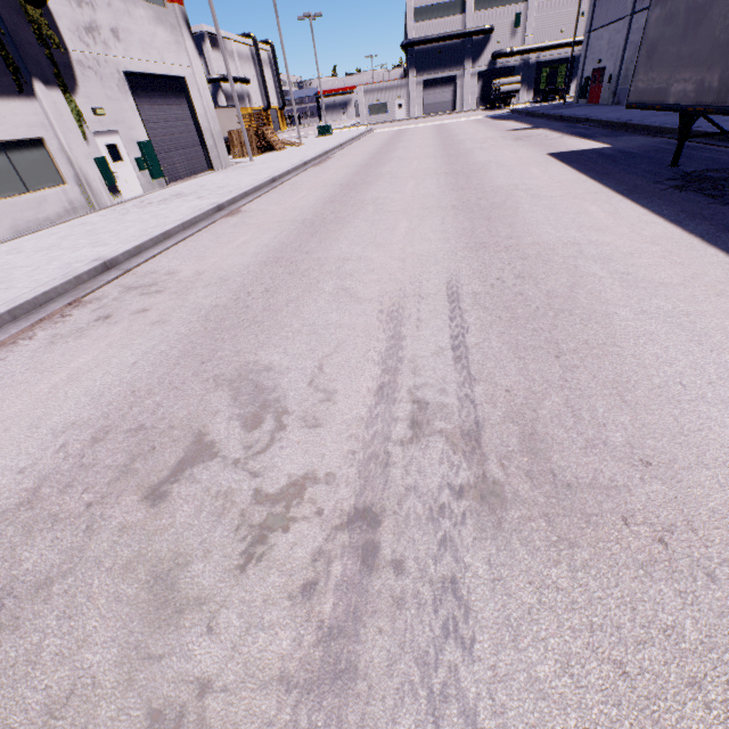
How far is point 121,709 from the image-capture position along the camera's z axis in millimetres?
1703

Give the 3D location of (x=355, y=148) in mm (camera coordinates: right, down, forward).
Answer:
(-591, -14925, 25203)

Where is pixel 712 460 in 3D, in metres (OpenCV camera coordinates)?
(2.28, 0.63, 2.39)

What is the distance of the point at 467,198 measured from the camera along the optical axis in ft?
30.2

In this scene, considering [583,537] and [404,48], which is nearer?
[583,537]

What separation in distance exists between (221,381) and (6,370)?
10.2ft

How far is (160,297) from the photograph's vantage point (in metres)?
6.05

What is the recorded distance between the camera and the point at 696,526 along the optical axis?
206 cm

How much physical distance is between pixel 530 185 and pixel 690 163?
13.5 ft

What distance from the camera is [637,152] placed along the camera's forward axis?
1166 centimetres

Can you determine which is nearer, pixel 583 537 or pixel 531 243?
pixel 583 537

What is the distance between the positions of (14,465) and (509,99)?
64356mm

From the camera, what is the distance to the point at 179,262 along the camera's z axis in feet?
25.0

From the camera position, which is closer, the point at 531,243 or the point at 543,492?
the point at 543,492

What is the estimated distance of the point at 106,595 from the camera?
2145 mm

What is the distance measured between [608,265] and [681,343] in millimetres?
1981

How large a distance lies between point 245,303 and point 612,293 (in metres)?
4.86

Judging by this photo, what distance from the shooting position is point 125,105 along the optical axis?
15.8 m

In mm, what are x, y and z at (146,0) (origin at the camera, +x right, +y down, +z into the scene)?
(-10323, -17223, 17250)

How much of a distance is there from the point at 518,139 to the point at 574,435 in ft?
67.1

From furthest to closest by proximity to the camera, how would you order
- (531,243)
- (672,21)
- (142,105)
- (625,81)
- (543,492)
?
1. (625,81)
2. (142,105)
3. (672,21)
4. (531,243)
5. (543,492)

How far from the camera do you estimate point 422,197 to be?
32.6 ft

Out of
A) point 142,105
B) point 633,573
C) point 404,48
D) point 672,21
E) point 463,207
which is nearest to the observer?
point 633,573
